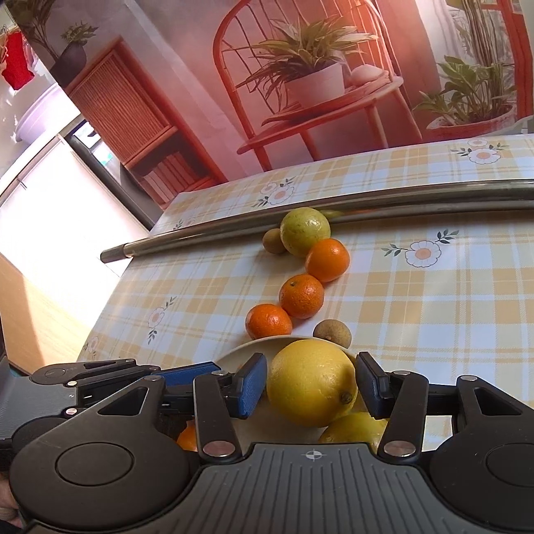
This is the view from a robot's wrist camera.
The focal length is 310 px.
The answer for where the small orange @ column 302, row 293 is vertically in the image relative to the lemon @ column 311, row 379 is up.
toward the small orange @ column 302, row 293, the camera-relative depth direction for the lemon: farther
